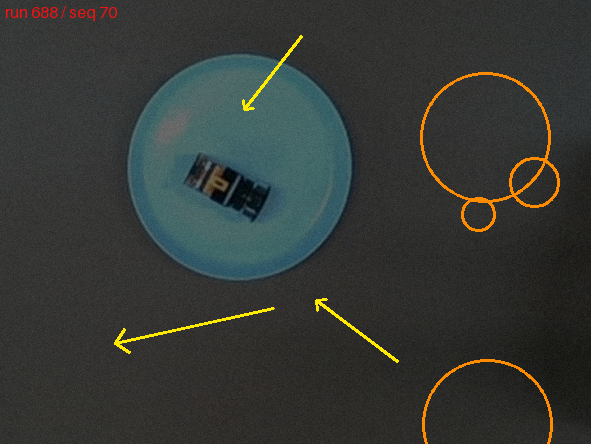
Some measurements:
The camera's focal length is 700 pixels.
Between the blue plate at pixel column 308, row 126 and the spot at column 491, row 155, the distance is 15.8 cm.
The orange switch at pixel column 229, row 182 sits 56.3 cm from the camera.
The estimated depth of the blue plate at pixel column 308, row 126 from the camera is 59.5 cm.
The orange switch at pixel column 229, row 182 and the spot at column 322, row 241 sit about 9.5 cm from each other.
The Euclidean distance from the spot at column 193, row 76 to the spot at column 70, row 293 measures 21.7 cm.
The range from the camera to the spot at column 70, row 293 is 59.8 cm.
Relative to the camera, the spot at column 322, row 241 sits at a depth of 59.3 cm.
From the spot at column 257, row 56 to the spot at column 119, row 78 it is 11.9 cm.
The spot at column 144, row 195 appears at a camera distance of 58.6 cm.
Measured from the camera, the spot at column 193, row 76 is 57.8 cm away.
